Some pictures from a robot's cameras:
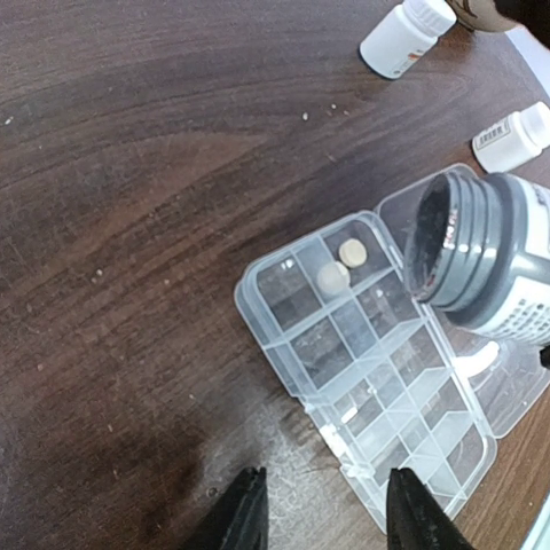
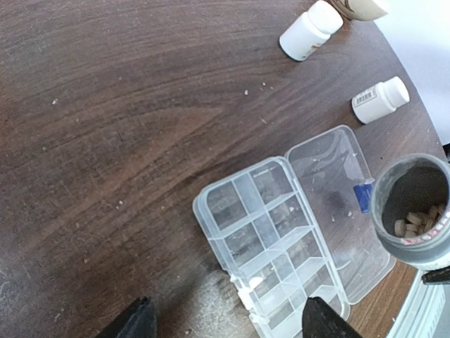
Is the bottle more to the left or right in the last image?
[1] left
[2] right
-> 2
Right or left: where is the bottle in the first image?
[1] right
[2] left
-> 1
